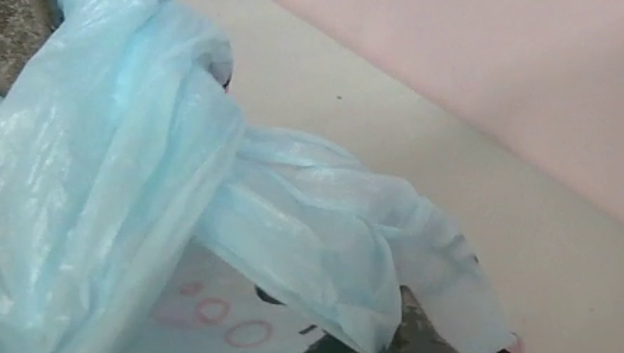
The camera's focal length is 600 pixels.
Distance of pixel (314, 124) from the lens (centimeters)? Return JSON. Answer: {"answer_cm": 65.0}
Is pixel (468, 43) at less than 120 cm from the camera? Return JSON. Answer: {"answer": true}
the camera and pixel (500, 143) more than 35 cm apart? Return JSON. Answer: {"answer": true}
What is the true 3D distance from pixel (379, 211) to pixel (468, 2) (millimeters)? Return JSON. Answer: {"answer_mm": 623}
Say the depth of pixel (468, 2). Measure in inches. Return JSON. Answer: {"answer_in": 27.1}
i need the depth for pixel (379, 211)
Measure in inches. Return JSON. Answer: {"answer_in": 4.9}
